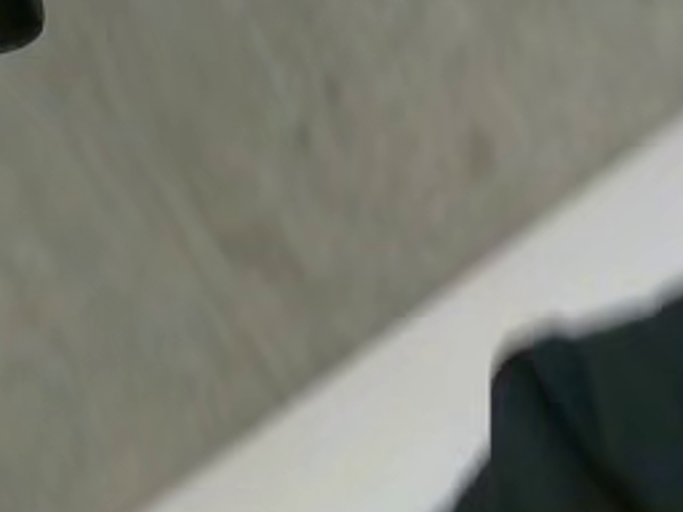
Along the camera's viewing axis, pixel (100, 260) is 666 millimetres out.
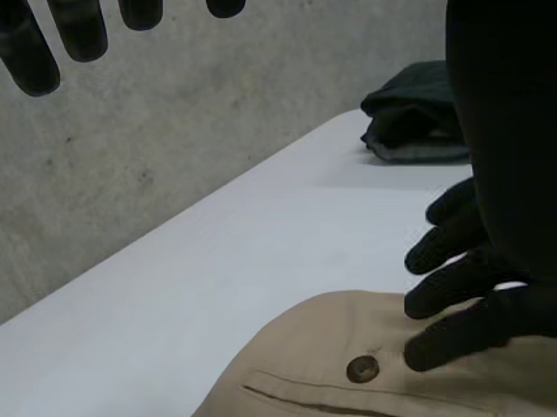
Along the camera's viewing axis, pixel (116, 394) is 399 millimetres out.
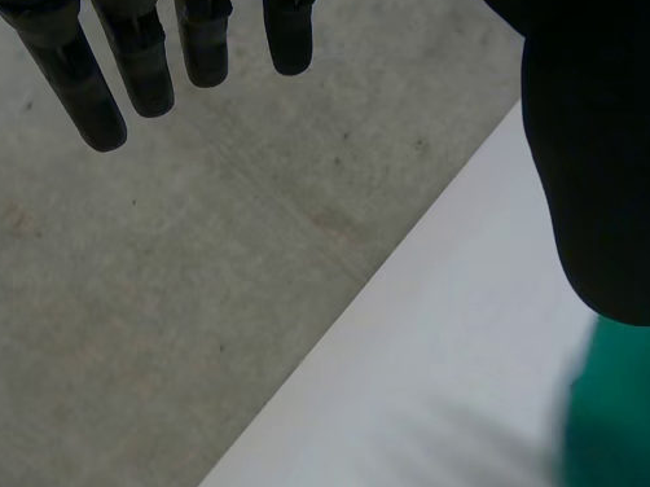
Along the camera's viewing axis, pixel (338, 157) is 743 millimetres out.
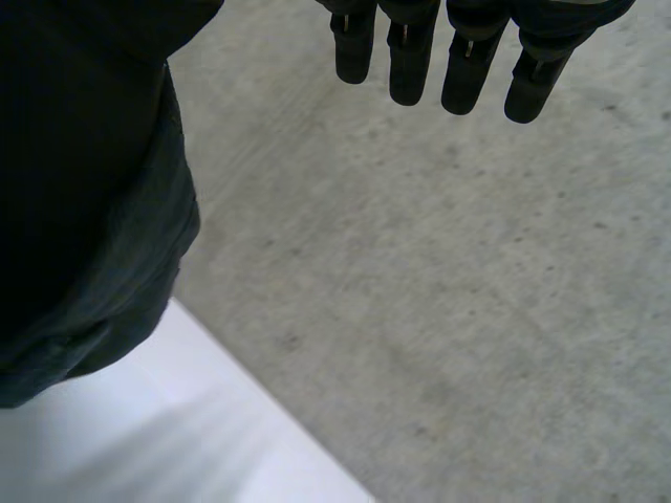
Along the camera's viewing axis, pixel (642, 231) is 490 millimetres out.
